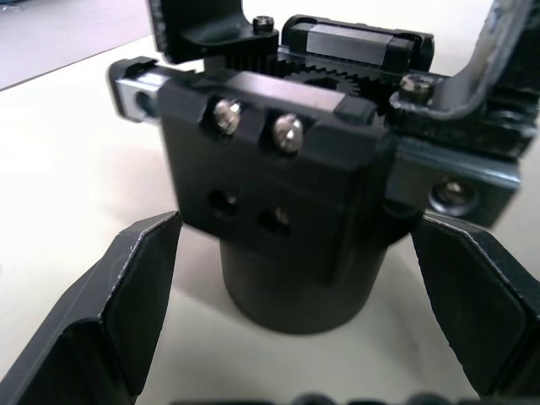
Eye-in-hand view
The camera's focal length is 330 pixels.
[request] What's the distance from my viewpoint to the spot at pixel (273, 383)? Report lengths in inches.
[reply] 3.3
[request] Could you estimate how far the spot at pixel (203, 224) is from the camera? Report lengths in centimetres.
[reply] 6.6
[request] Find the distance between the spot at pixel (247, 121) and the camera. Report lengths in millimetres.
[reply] 52
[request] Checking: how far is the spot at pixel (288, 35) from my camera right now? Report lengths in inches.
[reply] 3.1
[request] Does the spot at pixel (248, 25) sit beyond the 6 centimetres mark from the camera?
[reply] Yes.
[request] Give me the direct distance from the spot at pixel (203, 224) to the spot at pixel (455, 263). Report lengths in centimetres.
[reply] 5.7
